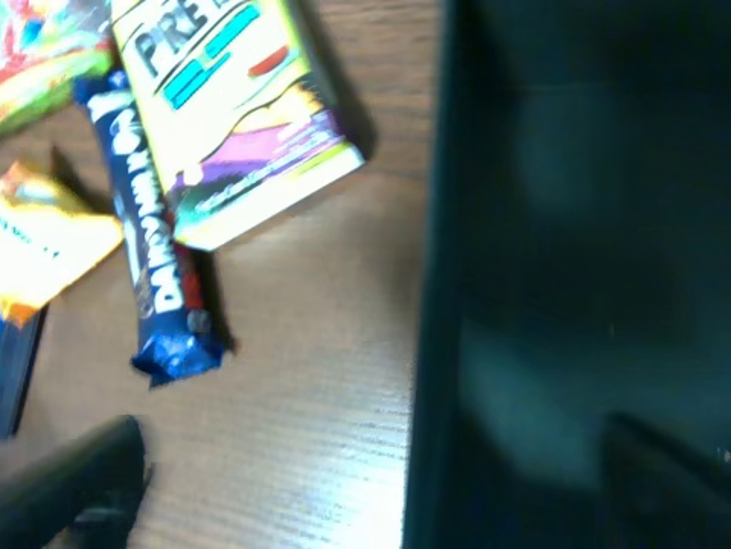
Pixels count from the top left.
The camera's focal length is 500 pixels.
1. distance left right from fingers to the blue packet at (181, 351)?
0.072 metres to the left
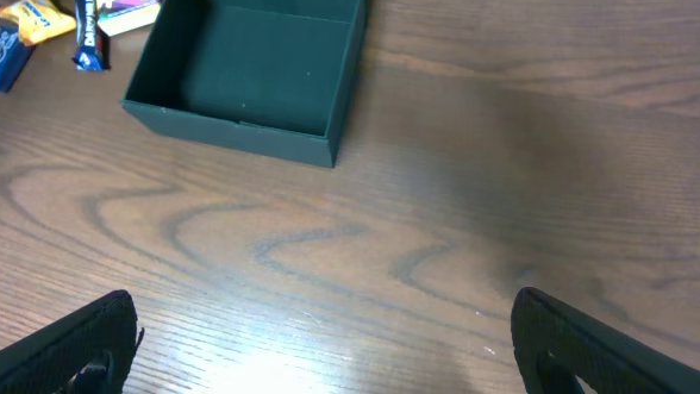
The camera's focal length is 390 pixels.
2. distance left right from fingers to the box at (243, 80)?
0.087 metres to the left
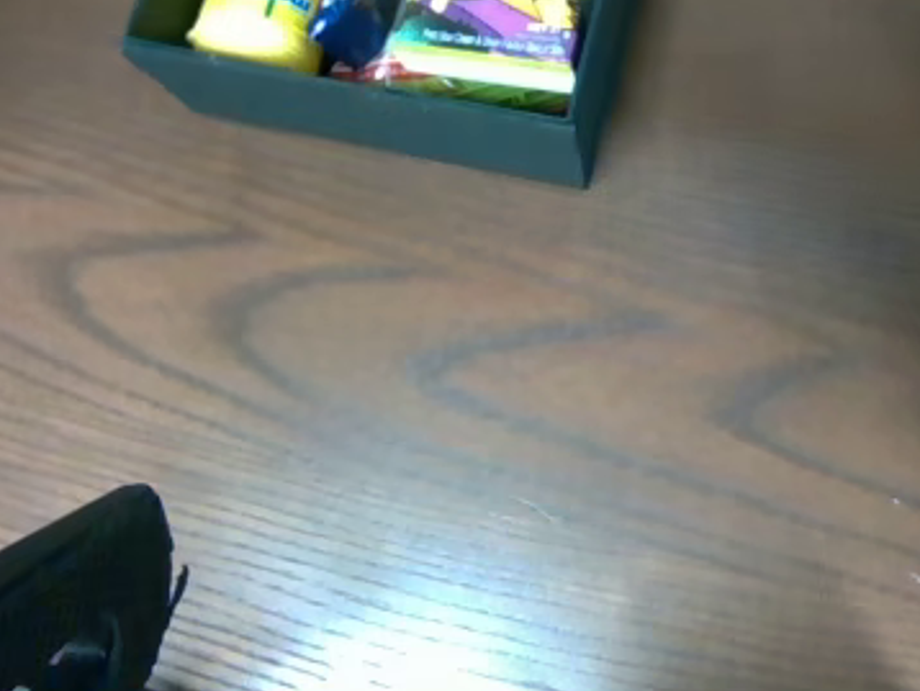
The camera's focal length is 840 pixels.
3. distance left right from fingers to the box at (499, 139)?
0.029 metres to the left
